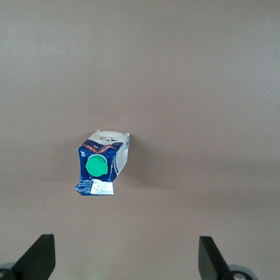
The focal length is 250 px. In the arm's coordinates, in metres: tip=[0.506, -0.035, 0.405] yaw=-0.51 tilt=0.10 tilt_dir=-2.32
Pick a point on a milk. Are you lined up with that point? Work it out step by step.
Milk: pixel (101, 164)
Spot straight below the gripper: (142, 141)
Error right in the picture ≈ -0.058 m
Error up in the picture ≈ -0.001 m
Picture right, in the arm's axes = (cos(yaw), sin(yaw)) = (cos(-0.51), sin(-0.51)) = (0.873, -0.488)
Picture up, in the arm's axes = (-sin(yaw), cos(yaw)) = (0.488, 0.873)
Move = error right × picture right + error up × picture up = -0.058 × (0.873, -0.488) + (-0.001) × (0.488, 0.873) = (-0.051, 0.027) m
Target = tip + move = (0.506, -0.035) + (-0.051, 0.027) = (0.455, -0.008) m
Length of the move = √((-0.051)² + 0.027²) = 0.058 m
Lined up (within 0.02 m)? 0.058 ≥ 0.02, so no
